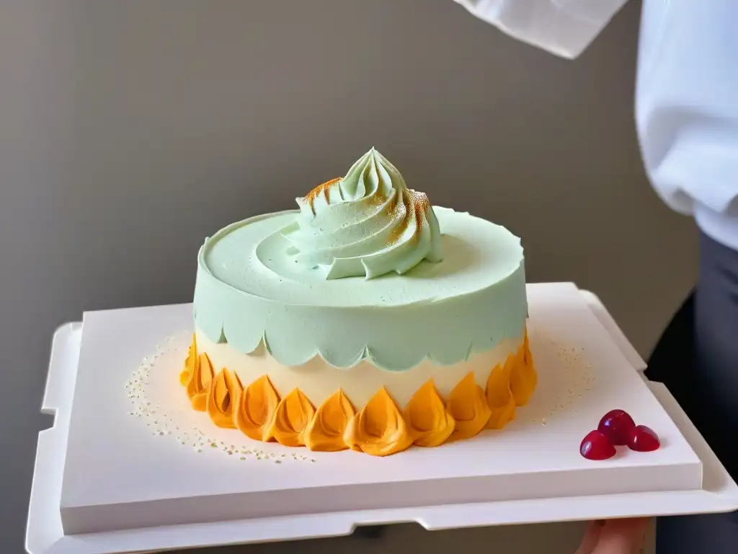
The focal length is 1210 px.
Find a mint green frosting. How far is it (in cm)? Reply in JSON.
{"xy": [359, 304], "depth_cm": 52.9}
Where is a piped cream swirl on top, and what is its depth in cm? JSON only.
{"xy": [365, 223], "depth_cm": 55.8}
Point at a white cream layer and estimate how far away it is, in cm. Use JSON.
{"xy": [352, 376], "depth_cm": 53.1}
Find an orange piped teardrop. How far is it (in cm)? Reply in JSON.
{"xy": [500, 395], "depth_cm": 55.7}
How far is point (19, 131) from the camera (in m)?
0.67
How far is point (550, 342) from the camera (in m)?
0.63
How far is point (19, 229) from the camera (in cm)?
68.4
